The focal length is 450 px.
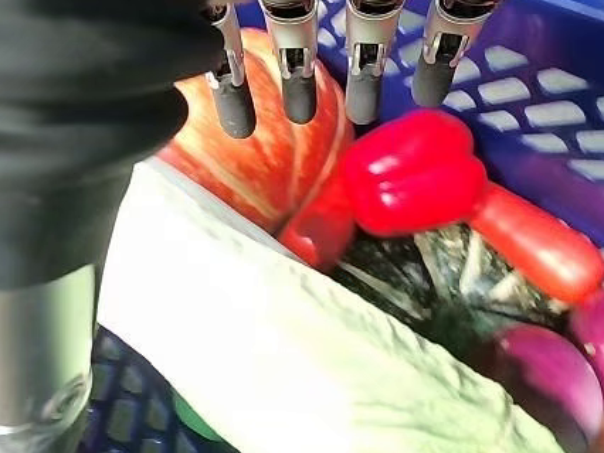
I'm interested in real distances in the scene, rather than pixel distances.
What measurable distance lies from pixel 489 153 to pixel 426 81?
17.5 centimetres

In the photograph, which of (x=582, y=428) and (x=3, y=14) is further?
(x=582, y=428)

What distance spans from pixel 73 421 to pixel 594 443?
238 millimetres

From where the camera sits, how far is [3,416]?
65 millimetres

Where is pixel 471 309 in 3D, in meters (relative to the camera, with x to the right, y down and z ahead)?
(0.115, 0.056, 0.304)

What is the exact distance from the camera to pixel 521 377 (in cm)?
21.2

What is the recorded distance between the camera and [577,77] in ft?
0.660

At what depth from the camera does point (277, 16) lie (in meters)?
0.126

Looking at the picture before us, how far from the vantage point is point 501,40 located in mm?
216

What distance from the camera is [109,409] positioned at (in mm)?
272

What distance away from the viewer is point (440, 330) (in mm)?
303

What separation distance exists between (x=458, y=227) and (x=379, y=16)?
0.734 feet

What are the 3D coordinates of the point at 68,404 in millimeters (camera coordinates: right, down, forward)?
(-35, 27, 72)

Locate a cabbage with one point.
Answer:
(360, 408)

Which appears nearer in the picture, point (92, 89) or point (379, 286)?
point (92, 89)

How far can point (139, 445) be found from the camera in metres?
0.265

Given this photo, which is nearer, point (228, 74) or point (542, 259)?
point (228, 74)

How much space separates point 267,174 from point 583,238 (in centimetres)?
21.1
